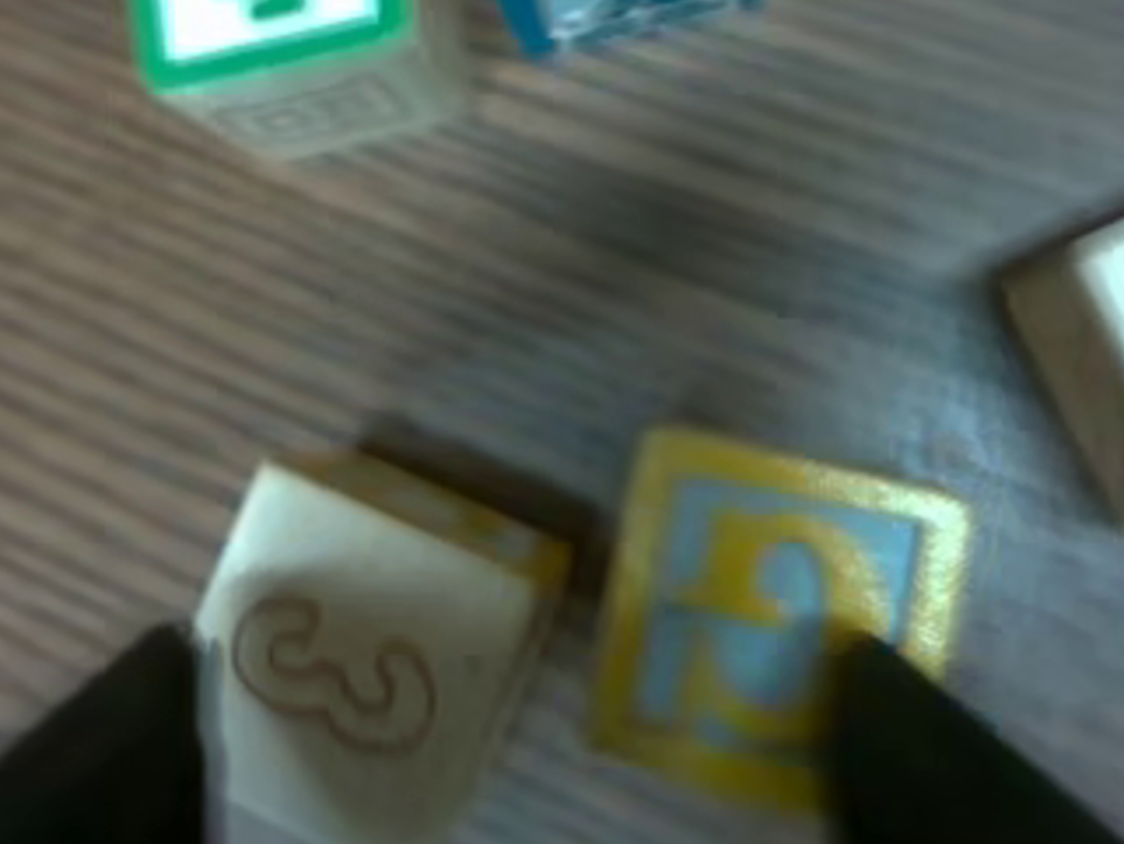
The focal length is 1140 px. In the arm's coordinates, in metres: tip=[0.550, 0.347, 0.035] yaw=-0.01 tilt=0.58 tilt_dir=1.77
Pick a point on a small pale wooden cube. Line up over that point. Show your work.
Small pale wooden cube: at (386, 590)
Going straight down, the gripper lands at: (559, 658)
Offset right in the picture ~ -0.015 m
Offset up in the picture ~ 0.006 m
Picture right, in the arm's axes = (cos(yaw), sin(yaw)) = (cos(-0.01), sin(-0.01)) = (1.000, -0.010)
Picture up, in the arm's axes = (-sin(yaw), cos(yaw)) = (0.010, 1.000)
Move = offset right * picture right + offset up * picture up = -0.015 * (1.000, -0.010) + 0.006 * (0.010, 1.000) = (-0.015, 0.006) m
Goal = tip + move = (0.550, 0.347) + (-0.015, 0.006) = (0.535, 0.353) m
Length of the move = sqrt((-0.015)**2 + 0.006**2) = 0.016 m
Already lined up (within 0.02 m)? 0.016 < 0.02, so yes
